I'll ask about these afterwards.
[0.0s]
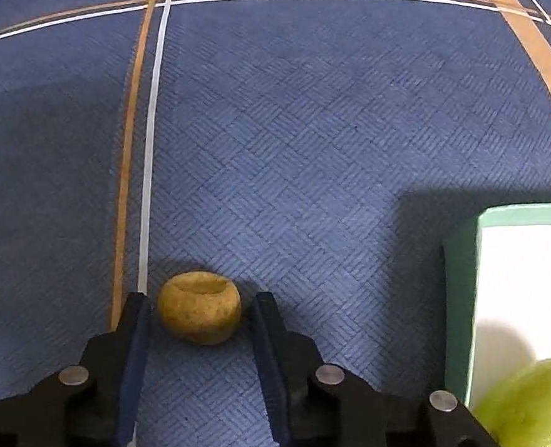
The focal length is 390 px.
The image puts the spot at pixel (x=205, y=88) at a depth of 6.1 in.
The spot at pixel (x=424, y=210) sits 5.4 in from the camera.
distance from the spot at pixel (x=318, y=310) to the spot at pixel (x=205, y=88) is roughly 4.0 in
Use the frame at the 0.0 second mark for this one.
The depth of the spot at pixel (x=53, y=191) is 5.5 in.
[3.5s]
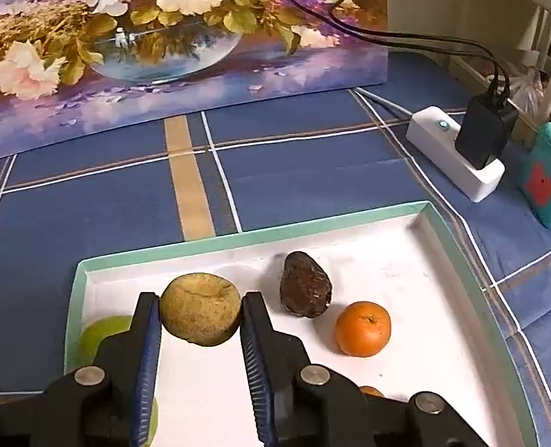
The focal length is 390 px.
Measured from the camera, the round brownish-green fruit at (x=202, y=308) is 4.4 in away.
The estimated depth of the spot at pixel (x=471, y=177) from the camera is 13.9 in.
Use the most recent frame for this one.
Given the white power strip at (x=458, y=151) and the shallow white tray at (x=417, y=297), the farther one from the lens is the white power strip.
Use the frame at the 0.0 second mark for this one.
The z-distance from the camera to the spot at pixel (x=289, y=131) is 5.8 in.
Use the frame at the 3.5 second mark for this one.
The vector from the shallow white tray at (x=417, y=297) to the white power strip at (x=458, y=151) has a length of 6.6 in.
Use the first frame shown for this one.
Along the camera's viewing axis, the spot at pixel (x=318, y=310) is 5.0 in out.
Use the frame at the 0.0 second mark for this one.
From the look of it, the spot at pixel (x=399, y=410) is 3.0 in from the camera.
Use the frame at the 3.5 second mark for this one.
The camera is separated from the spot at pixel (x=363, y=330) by 9.4 in.
